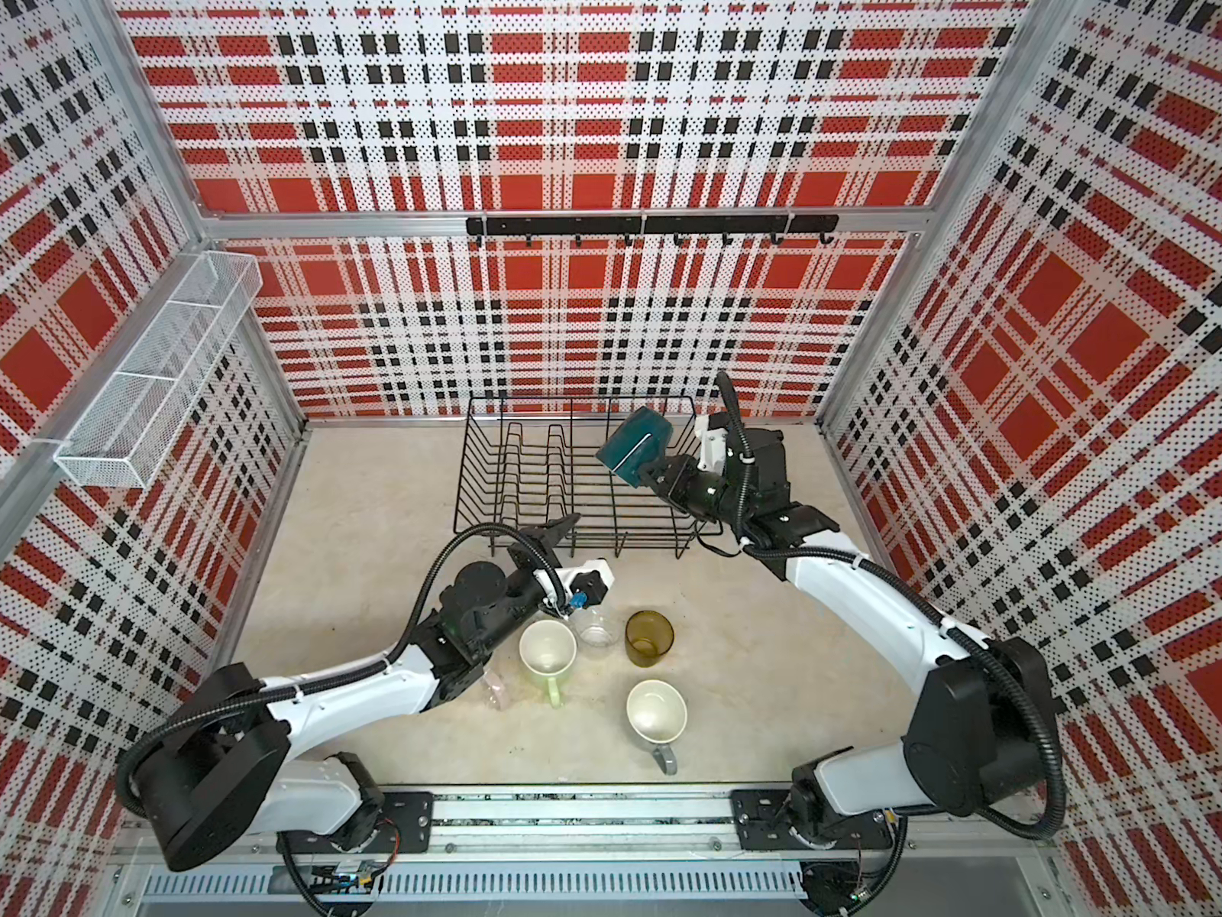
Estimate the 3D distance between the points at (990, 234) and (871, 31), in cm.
33.6
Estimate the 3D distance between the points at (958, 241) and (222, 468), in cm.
129.2
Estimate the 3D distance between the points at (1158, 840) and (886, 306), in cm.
81.6
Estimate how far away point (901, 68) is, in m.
0.763
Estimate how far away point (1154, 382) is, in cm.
60.6
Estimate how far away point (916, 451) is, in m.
0.992
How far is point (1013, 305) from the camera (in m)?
0.786
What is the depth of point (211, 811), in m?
0.410
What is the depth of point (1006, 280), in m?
0.797
